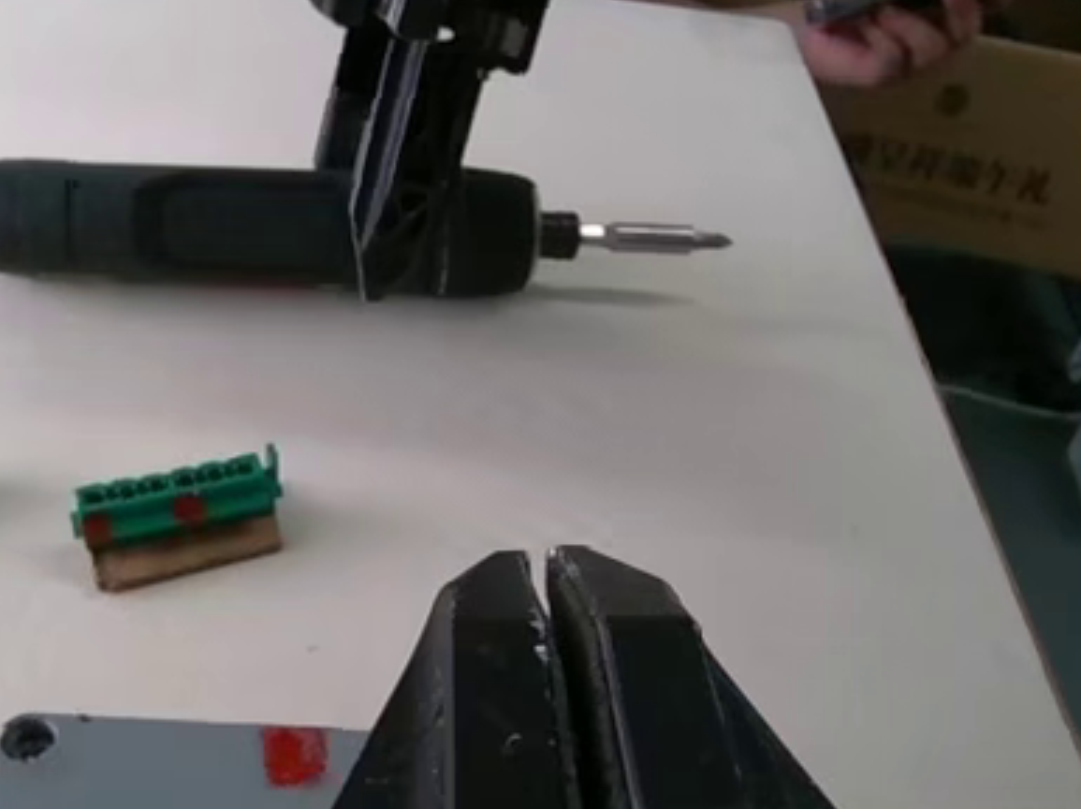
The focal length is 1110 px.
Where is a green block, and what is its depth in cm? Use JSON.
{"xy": [161, 504], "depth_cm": 25.6}
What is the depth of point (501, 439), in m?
0.30
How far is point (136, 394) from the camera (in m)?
0.31
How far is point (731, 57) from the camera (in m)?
0.52
